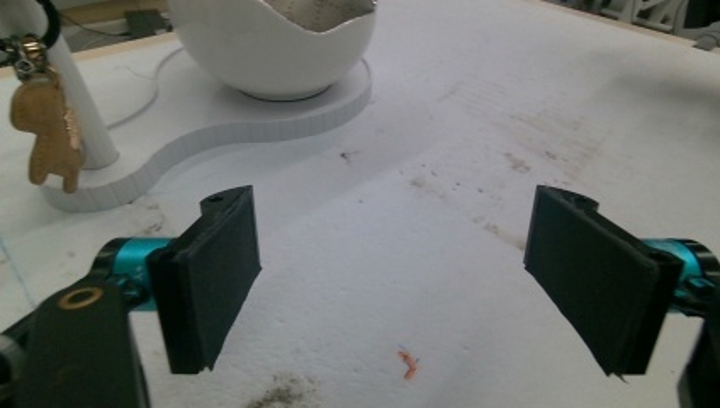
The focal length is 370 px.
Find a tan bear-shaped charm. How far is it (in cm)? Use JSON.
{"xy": [41, 114], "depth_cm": 14.8}
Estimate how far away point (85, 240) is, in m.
0.180
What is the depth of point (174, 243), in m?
0.075
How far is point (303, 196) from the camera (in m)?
0.215
